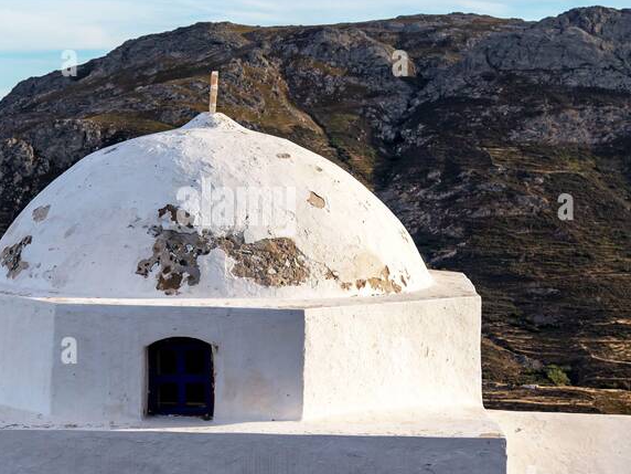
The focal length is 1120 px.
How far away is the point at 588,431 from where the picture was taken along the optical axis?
8.93m

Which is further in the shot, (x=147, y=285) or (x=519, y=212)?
(x=519, y=212)

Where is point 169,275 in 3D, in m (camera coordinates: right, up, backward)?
(-1.02, -0.27, -7.72)

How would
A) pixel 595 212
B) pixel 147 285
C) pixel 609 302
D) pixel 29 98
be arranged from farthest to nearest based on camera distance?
pixel 29 98, pixel 595 212, pixel 609 302, pixel 147 285

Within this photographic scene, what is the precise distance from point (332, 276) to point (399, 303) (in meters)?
0.51

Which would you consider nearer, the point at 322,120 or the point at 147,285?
the point at 147,285

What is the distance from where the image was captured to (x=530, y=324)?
31.3 m

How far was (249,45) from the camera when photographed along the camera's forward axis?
176 ft

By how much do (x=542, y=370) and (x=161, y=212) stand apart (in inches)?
843

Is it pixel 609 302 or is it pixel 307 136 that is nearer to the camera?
pixel 609 302

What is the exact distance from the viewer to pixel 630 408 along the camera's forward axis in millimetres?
24567

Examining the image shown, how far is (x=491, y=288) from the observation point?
33491 mm

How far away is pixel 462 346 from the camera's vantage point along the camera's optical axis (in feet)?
28.0

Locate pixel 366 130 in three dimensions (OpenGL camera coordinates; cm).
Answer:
(207, 432, -4617)

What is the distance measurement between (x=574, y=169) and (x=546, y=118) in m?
4.66

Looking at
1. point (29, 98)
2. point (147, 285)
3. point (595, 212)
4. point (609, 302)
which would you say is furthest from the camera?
point (29, 98)

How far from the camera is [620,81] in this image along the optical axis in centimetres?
5073

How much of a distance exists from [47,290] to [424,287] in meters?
2.92

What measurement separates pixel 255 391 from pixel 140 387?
758mm

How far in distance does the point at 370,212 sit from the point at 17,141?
31.5m

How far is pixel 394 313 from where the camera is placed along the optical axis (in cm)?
801

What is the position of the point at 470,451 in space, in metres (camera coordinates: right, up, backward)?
(0.97, -1.34, -7.08)

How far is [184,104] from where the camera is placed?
136 ft
